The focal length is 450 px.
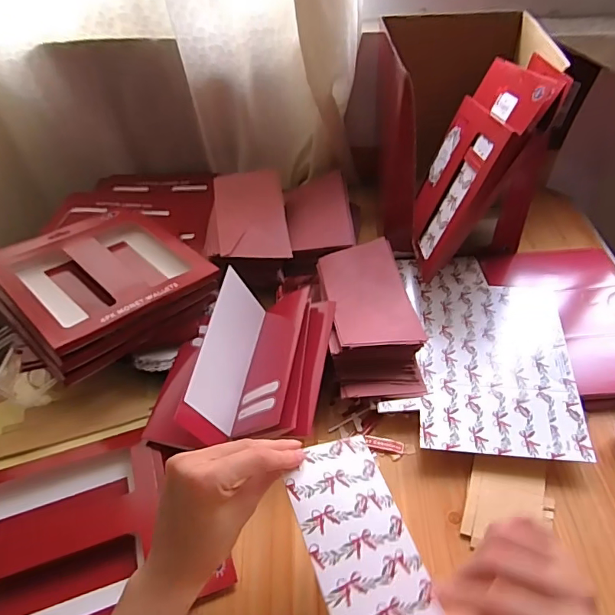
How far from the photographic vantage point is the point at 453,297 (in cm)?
60.3

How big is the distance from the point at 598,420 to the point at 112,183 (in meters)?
0.821

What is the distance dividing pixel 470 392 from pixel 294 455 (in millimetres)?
242

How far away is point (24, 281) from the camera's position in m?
0.547

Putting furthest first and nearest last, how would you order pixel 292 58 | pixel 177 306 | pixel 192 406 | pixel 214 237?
pixel 292 58 > pixel 214 237 > pixel 177 306 > pixel 192 406

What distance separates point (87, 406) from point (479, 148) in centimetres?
54.8

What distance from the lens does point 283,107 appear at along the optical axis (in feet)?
2.599

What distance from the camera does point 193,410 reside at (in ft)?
1.442

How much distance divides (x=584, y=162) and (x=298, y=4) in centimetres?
52.9

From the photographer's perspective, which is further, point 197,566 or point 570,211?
point 570,211

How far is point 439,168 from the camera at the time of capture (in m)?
0.652

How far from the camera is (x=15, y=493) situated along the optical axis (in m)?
0.466

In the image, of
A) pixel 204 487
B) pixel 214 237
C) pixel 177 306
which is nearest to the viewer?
pixel 204 487

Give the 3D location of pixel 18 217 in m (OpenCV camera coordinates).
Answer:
(-0.523, -0.150, 0.913)

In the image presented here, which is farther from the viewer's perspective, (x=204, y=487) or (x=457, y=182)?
(x=457, y=182)

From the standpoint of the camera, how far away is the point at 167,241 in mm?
629

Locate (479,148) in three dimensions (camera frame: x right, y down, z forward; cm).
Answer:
(20.1, -17.7, 55.0)

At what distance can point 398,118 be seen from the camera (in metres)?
0.580

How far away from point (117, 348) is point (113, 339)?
1.5cm

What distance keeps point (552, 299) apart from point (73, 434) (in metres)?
0.637

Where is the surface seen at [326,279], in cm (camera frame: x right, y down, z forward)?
(2.6, -2.9, 58.8)

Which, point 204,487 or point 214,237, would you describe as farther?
point 214,237

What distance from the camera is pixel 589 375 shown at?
53.5 centimetres
